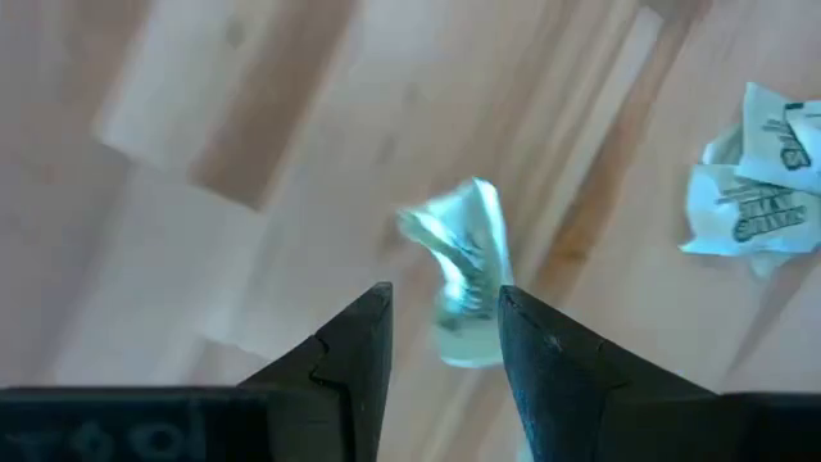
**in gripper frame, up/down to the pale sachet at (x=776, y=162), in mm?**
Around 29 millimetres up, I think.

**In the direction the gripper is pointing, how far off is the pale sachet at (x=776, y=162), in mm?**
57 millimetres forward.

**For alignment with the pale sachet at (x=776, y=162), would you move the gripper left or right?**
Easy: right.

